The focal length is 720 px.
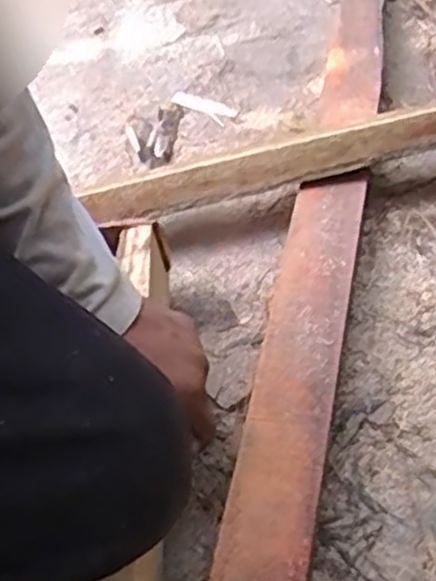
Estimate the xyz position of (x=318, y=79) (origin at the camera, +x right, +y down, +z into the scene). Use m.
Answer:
(0.117, -0.237, 0.843)

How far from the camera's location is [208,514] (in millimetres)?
511

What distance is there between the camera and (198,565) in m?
0.487

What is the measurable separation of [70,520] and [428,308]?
0.401 m

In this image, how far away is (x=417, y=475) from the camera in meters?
0.502

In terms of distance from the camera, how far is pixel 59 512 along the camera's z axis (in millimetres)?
294

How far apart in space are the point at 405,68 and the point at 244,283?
36.9cm

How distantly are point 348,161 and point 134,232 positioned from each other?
205mm

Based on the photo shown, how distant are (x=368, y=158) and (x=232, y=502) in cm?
33.6

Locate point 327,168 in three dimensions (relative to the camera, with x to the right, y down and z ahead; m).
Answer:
(0.100, -0.106, 0.650)

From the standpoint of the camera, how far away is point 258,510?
1.509 ft

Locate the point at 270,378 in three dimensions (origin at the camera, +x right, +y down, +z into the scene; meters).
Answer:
(0.040, 0.067, 0.531)

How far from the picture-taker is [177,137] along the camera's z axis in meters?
0.828

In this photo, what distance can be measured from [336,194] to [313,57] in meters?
0.287

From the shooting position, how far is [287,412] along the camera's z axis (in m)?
0.509

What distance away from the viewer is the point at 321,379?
20.53 inches

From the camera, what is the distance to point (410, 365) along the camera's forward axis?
0.568m
